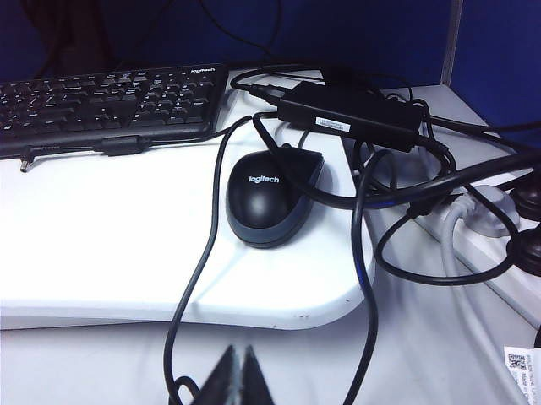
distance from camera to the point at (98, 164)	0.357 metres
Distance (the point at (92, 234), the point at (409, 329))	0.222 metres
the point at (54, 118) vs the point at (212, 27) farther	the point at (212, 27)
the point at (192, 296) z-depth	0.215 metres
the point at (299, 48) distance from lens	0.556 metres
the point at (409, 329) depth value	0.245 metres
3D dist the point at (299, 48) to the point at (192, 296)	0.445 metres
